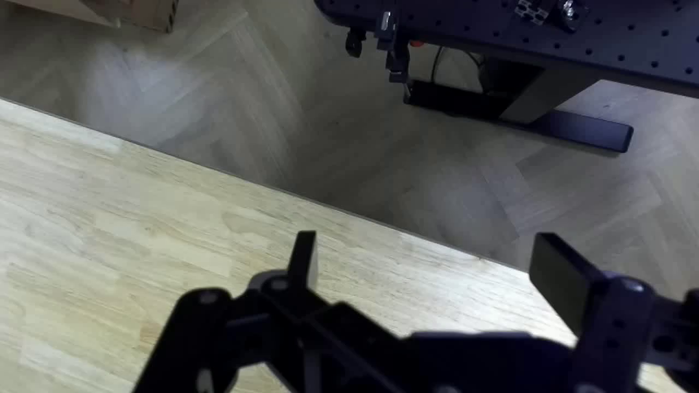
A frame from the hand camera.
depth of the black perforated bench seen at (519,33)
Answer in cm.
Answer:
Around 46.6 cm.
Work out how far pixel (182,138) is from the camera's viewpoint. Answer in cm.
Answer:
Around 138.1 cm.
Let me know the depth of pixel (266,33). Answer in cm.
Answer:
Around 132.7 cm.
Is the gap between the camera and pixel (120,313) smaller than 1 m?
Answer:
Yes.
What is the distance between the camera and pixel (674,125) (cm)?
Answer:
Around 108.9 cm.
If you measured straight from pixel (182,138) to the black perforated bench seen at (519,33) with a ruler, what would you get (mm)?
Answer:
Around 1202 mm.
